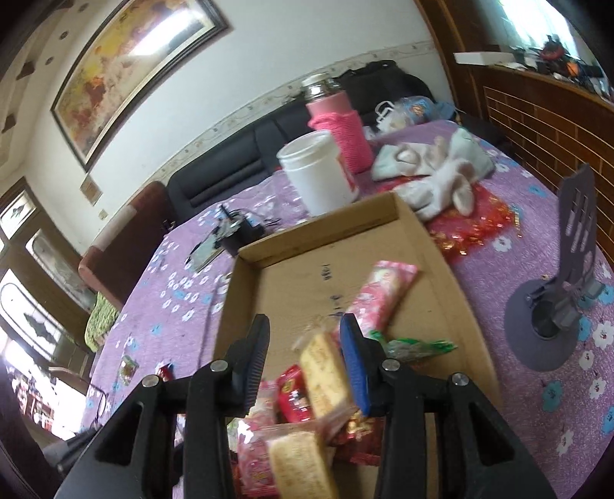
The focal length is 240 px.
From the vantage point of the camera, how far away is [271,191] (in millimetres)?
495

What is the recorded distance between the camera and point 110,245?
110.6 centimetres

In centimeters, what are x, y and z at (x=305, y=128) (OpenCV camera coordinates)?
(0.1, -72.6, 118.0)

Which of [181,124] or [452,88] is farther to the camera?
[181,124]

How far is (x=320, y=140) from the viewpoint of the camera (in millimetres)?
277

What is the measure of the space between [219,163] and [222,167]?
0.03 metres

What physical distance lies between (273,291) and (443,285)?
7.19 inches

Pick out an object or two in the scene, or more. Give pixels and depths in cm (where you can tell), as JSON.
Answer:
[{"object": "green candy", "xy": [413, 346], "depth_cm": 14.3}, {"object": "white cloth", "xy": [434, 179], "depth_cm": 23.3}, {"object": "cracker pack", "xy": [323, 372], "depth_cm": 15.1}, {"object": "grey stand", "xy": [556, 307]}, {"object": "long pink pack", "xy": [383, 295], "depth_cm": 17.9}]

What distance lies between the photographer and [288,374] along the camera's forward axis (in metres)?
0.17

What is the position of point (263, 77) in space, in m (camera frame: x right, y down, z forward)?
(-0.263, -1.153, 1.164)

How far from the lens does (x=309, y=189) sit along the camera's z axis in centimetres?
31.4

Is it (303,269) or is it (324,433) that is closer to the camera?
(324,433)

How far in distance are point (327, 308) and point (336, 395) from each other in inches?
3.90

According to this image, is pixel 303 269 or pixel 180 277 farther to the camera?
pixel 180 277

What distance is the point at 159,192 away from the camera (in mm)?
1574

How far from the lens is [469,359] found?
0.394ft

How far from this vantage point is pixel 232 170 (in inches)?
53.57

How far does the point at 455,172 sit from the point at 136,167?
7.265 feet
